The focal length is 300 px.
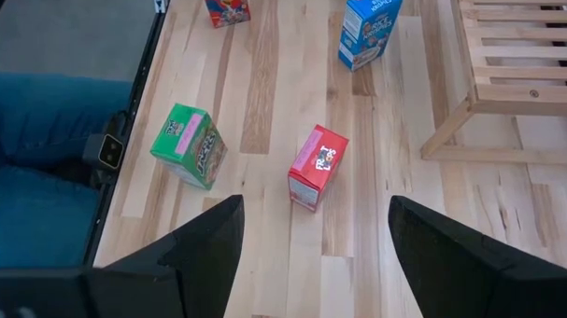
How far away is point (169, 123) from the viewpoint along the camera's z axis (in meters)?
0.370

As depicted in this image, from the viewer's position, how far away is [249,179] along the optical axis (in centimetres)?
46.4

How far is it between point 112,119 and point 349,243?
413mm

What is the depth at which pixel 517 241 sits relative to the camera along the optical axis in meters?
0.408

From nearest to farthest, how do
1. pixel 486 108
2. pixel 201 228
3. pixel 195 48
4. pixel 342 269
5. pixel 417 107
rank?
pixel 201 228 → pixel 486 108 → pixel 342 269 → pixel 417 107 → pixel 195 48

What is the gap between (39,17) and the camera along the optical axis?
184.2 cm

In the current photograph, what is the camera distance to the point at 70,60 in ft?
5.565

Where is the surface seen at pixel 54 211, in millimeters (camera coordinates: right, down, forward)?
(-352, 80, 465)

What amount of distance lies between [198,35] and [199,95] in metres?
0.140

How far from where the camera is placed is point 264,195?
0.453m

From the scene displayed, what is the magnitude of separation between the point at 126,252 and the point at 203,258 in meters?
0.430

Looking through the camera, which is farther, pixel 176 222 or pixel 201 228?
pixel 176 222

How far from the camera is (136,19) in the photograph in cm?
179.2

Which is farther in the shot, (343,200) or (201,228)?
(343,200)

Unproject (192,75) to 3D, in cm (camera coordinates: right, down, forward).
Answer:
(-16.4, -15.3, 54.7)

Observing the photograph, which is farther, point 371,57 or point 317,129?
point 371,57

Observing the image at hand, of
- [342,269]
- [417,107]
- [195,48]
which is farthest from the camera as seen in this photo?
[195,48]

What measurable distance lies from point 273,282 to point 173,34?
0.490 meters

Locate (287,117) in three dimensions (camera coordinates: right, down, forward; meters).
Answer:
(0.007, -0.070, 0.504)

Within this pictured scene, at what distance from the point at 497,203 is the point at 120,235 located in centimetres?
55.2

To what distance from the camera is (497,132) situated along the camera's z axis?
0.473 m

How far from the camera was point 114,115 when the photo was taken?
0.492 metres

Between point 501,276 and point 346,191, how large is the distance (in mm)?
398
